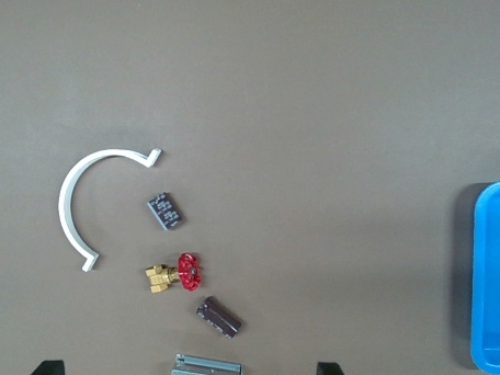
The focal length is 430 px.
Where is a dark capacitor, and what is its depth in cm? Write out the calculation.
Location: (220, 316)
Endpoints: (201, 302), (237, 332)
Size in the image = √((237 − 201)² + (332 − 302)²) = 47 px
Physical size ≈ 6.6 cm
Distance from the camera = focal length × physical size / size in the image = 430 × 6.6 / 47 = 60.4 cm
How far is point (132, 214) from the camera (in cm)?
60.8
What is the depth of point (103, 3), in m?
0.58
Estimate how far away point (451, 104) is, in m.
0.57
